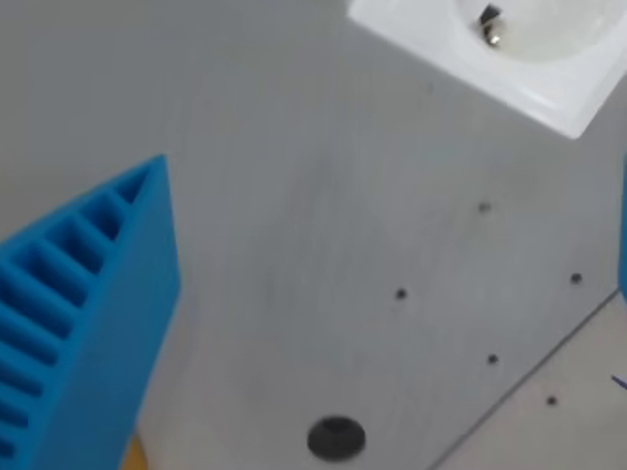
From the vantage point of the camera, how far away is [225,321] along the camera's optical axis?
1.091 ft

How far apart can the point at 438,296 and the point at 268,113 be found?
7.5 cm

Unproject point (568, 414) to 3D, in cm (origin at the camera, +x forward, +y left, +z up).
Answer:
(34.8, -7.8, -5.5)

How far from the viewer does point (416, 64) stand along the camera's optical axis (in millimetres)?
293

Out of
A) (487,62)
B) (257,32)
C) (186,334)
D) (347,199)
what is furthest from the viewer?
(186,334)

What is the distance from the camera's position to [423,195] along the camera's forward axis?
312 millimetres

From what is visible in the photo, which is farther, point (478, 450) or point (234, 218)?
point (478, 450)

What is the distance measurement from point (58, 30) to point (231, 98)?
4.6 centimetres

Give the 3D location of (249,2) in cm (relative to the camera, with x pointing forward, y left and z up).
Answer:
(28.6, 1.6, 5.9)

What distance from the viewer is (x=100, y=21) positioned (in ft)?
0.947

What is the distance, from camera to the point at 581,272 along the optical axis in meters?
0.324

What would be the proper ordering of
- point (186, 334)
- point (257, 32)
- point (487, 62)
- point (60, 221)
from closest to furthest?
point (60, 221)
point (487, 62)
point (257, 32)
point (186, 334)

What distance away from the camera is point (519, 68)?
24.0cm

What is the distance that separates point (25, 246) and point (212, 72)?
0.585ft

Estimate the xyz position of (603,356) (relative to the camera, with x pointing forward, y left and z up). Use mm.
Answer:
(337, -87, -37)

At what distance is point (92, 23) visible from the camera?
28.9 centimetres

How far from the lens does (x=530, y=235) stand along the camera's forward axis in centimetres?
31.8

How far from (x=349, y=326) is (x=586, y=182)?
0.266ft

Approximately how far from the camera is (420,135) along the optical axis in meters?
0.303

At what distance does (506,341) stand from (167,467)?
112mm

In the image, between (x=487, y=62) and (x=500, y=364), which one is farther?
(x=500, y=364)

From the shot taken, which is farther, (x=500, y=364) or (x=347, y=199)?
(x=500, y=364)

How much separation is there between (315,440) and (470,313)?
0.213ft
